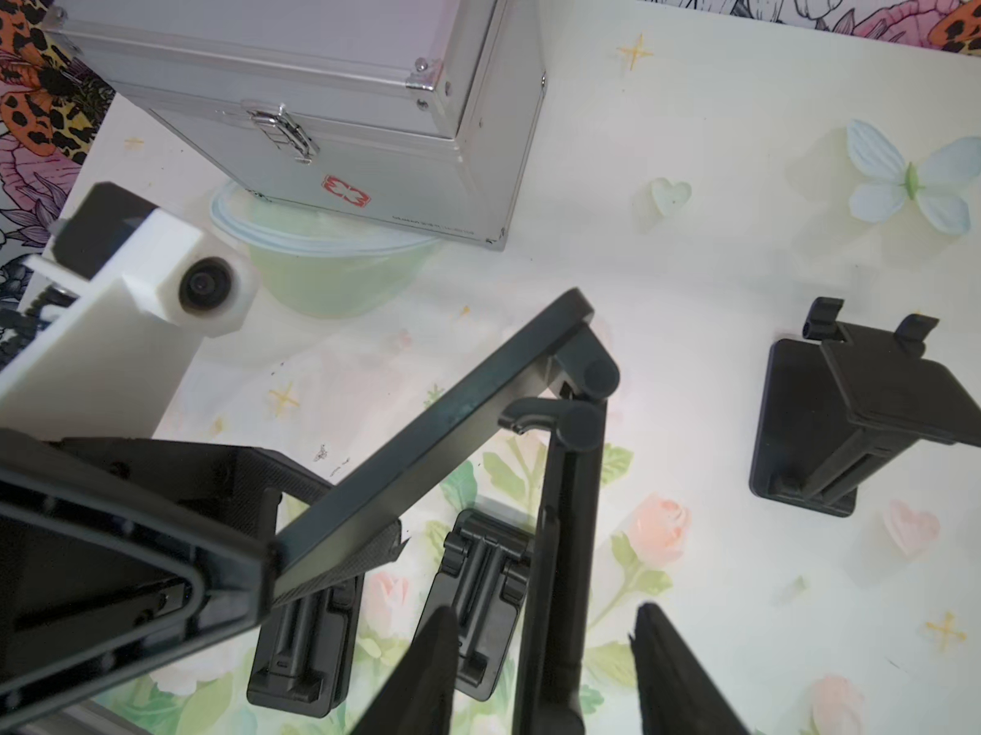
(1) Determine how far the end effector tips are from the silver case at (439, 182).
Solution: It's 26.7 centimetres.
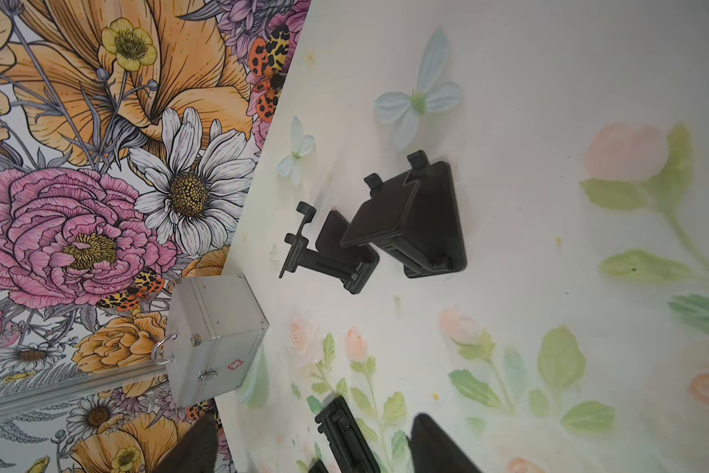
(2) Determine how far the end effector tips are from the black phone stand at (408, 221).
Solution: It's 18.3 centimetres.
